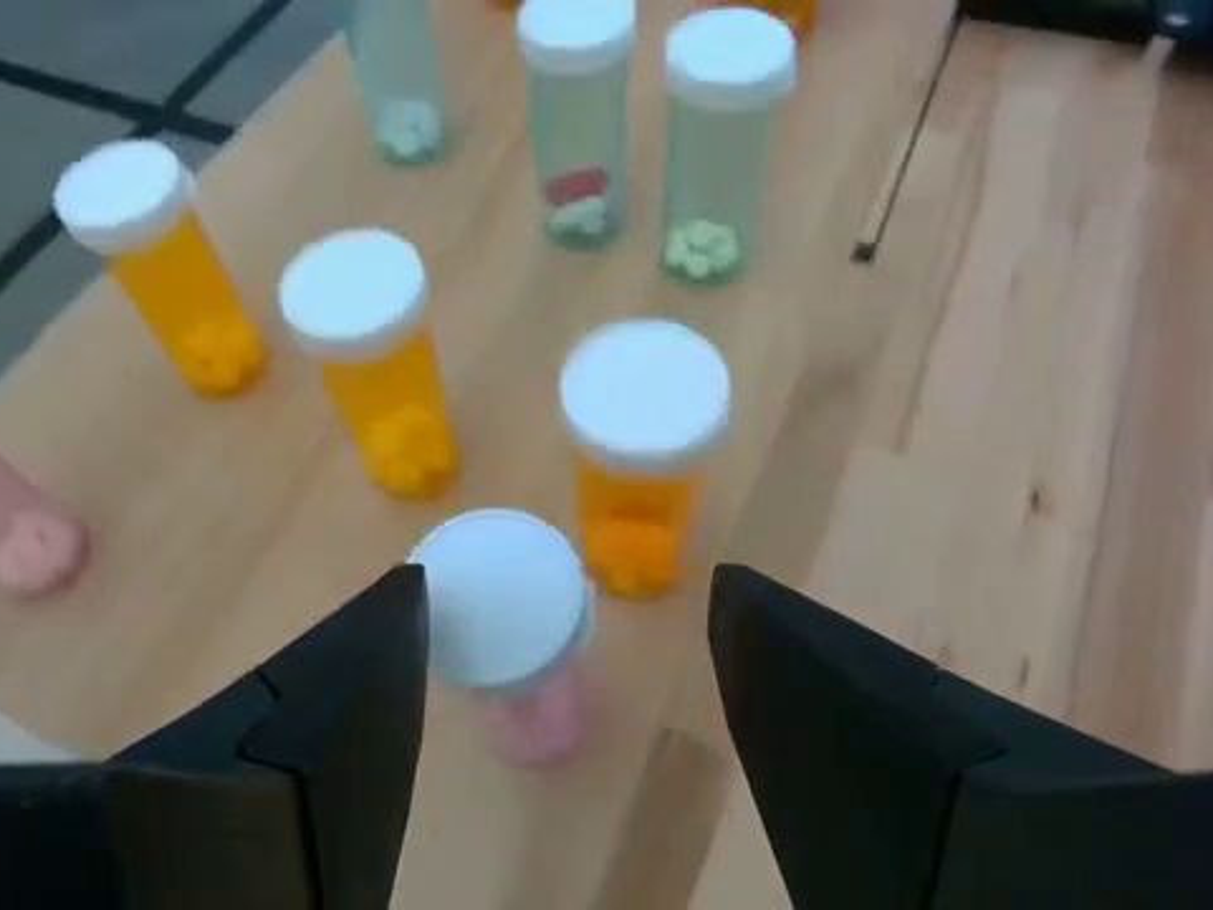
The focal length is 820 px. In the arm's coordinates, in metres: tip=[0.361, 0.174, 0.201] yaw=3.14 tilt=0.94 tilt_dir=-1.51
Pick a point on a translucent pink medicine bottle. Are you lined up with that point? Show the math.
Translucent pink medicine bottle: pixel (511, 590)
Where the gripper would land, going straight down: (569, 611)
Error right in the picture ≈ -0.007 m
Error up in the picture ≈ 0.003 m
Picture right, in the arm's axes = (cos(yaw), sin(yaw)) = (cos(3.14), sin(3.14)) = (-1.000, 0.002)
Picture up, in the arm's axes = (-sin(yaw), cos(yaw)) = (-0.002, -1.000)
Move = error right * picture right + error up * picture up = -0.007 * (-1.000, 0.002) + 0.003 * (-0.002, -1.000) = (0.007, -0.003) m
Target = tip + move = (0.361, 0.174) + (0.007, -0.003) = (0.368, 0.171) m
Length of the move = sqrt(0.007^2 + (-0.003)^2) = 0.008 m
Lined up (within 0.02 m)? 0.008 < 0.02, so yes
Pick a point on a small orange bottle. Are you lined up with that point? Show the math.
Small orange bottle: pixel (122, 198)
Where the gripper would land, going straight down: (569, 611)
Error right in the picture ≈ -0.084 m
Error up in the picture ≈ 0.091 m
Picture right, in the arm's axes = (cos(yaw), sin(yaw)) = (cos(3.14), sin(3.14)) = (-1.000, 0.002)
Picture up, in the arm's axes = (-sin(yaw), cos(yaw)) = (-0.002, -1.000)
Move = error right * picture right + error up * picture up = -0.084 * (-1.000, 0.002) + 0.091 * (-0.002, -1.000) = (0.084, -0.091) m
Target = tip + move = (0.361, 0.174) + (0.084, -0.091) = (0.445, 0.083) m
Length of the move = sqrt(0.084^2 + (-0.091)^2) = 0.124 m
Lined up (within 0.02 m)? 0.124 >= 0.02, so no
